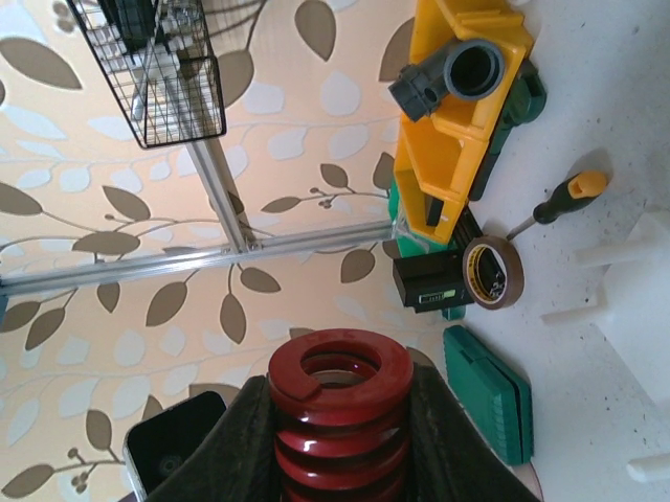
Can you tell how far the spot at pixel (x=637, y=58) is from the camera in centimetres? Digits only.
29.4
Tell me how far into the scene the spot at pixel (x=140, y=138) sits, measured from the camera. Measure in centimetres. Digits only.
43.8
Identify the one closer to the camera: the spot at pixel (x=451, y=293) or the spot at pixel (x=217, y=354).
spot at pixel (x=451, y=293)
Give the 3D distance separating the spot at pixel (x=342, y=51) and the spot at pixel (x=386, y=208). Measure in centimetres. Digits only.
38.0
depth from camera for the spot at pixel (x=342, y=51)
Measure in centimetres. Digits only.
54.8
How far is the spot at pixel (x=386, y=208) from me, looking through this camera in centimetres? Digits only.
86.6
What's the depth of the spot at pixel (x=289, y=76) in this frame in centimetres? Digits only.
56.7
